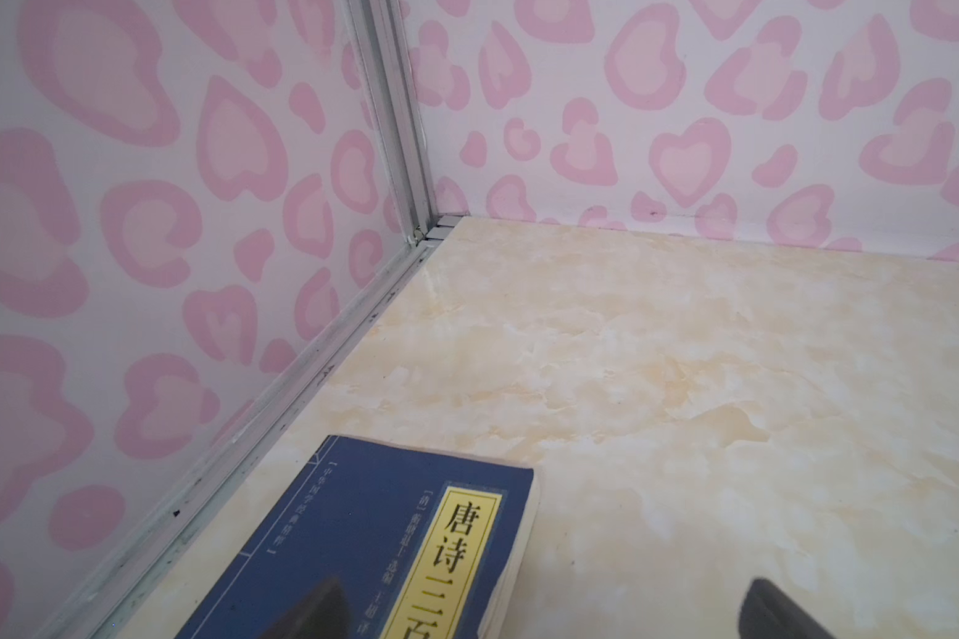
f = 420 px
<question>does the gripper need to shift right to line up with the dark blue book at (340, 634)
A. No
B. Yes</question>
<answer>A</answer>
